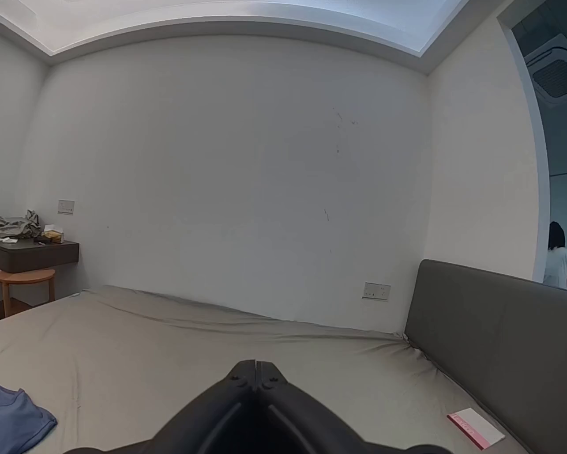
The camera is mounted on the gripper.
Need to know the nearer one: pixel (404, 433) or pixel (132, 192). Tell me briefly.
Pixel (404, 433), it seems.

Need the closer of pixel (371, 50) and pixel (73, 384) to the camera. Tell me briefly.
Pixel (73, 384) is nearer.

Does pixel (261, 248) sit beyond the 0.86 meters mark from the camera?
Yep

